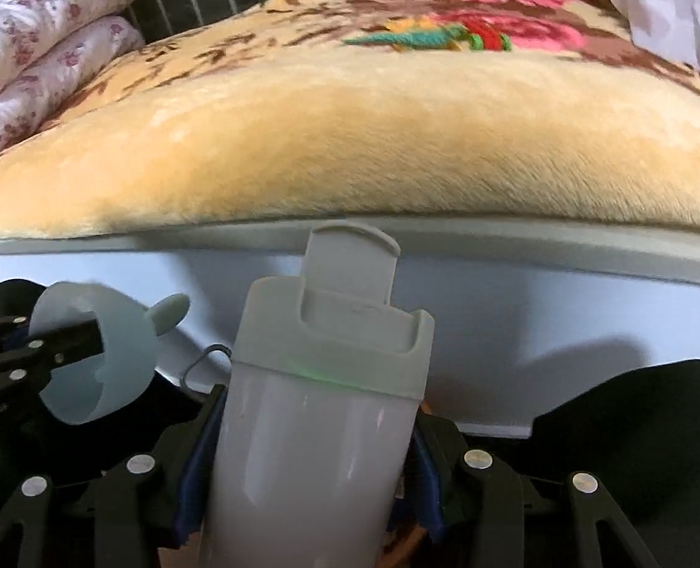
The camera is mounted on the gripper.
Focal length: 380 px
(1) how far is the spot at pixel 366,375 from the spot at pixel 386,264 in real life
A rough figure will do.
Solution: The distance is about 3 cm.
(2) Estimate how far from the lens the spot at pixel 303,94 is. A rough figure will do.
Solution: It's about 18 cm away.
(3) How much distance separates the camera from the spot at pixel 135,464? A rough figure will do.
Solution: Close to 7 cm.
